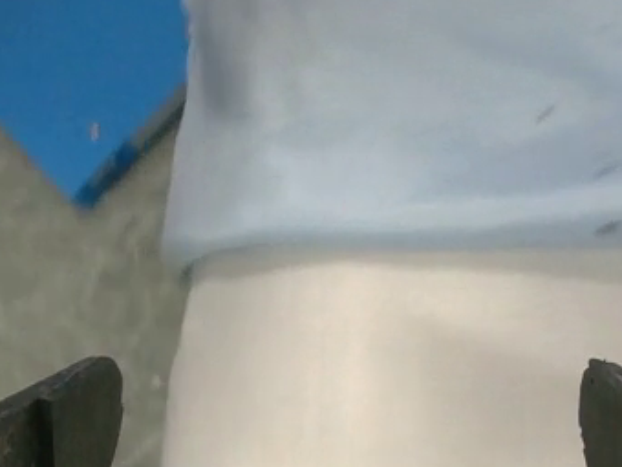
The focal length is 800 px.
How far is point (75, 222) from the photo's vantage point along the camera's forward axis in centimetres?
51.6

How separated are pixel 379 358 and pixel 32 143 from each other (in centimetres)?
38.1

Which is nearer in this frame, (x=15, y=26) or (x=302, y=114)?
(x=302, y=114)

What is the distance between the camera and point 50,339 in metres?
0.490

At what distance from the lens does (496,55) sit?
24.3 cm

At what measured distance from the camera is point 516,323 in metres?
0.223

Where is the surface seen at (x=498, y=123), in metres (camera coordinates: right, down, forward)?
(0.056, -0.033, 0.235)

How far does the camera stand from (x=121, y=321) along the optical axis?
478 mm

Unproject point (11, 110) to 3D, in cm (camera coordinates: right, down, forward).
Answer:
(-20.0, -8.2, 55.8)

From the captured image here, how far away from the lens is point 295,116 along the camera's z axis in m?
0.260

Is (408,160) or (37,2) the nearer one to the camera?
(408,160)

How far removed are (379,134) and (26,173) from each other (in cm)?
36.0

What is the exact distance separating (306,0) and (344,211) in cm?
7.5

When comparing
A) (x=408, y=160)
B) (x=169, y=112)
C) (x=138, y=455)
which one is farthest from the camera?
(x=169, y=112)

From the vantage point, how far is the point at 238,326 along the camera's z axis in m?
0.248

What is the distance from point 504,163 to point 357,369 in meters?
0.074

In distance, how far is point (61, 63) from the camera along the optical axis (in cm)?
55.9

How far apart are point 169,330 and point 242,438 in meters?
0.242

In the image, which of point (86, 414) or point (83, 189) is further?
point (83, 189)

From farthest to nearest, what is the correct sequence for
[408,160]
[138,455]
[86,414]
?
[138,455] → [408,160] → [86,414]

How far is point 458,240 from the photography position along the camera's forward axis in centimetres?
23.1

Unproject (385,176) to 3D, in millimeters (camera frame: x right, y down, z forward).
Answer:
(23, -17, 246)

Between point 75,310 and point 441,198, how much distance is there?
31.8 centimetres
